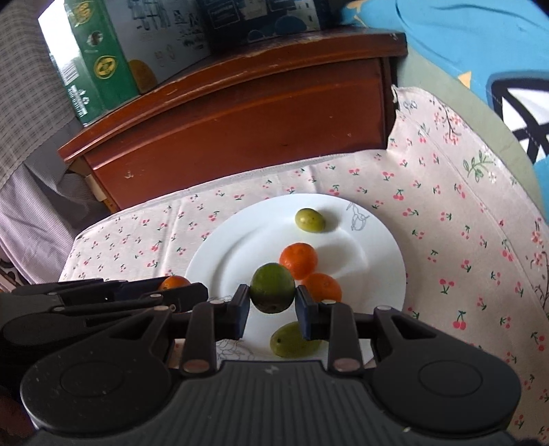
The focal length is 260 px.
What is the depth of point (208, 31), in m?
0.403
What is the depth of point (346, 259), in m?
0.224
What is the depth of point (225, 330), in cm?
9.2
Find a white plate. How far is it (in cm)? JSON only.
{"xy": [384, 261], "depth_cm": 20.3}
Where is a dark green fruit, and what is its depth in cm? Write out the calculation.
Pixel: (272, 288)
Endpoints: (272, 262), (272, 313)
Size in the image = 313 − 262 = 51 px
Actual size ≈ 2.8 cm
Depth = focal length × actual size ÷ size in the image = 260 × 2.8 ÷ 51 = 14.3 cm
